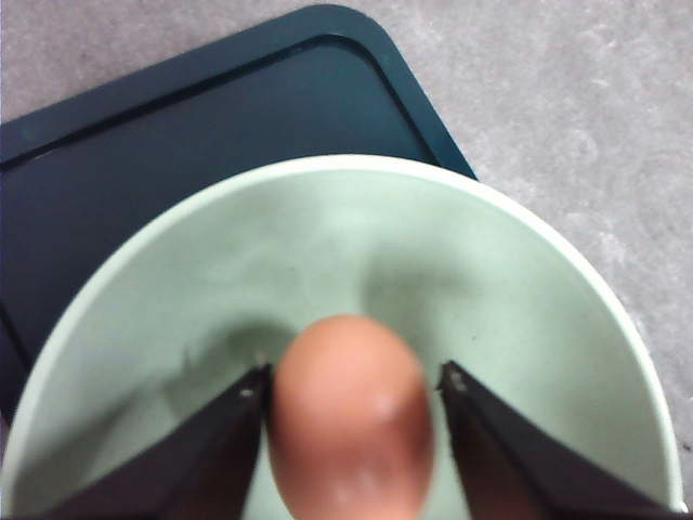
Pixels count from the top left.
Query: How far away from the viewer does the bowl at x=487, y=282 sit?
Result: 13.0 cm.
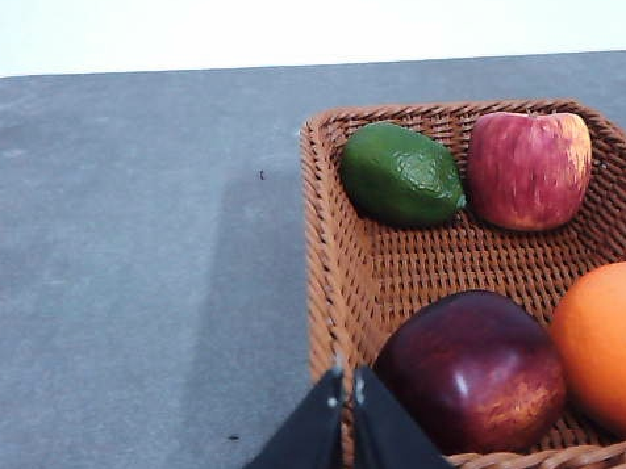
Query: How far away from the viewer does the dark red apple at x=474, y=369 sit?
Result: 19.2 cm.
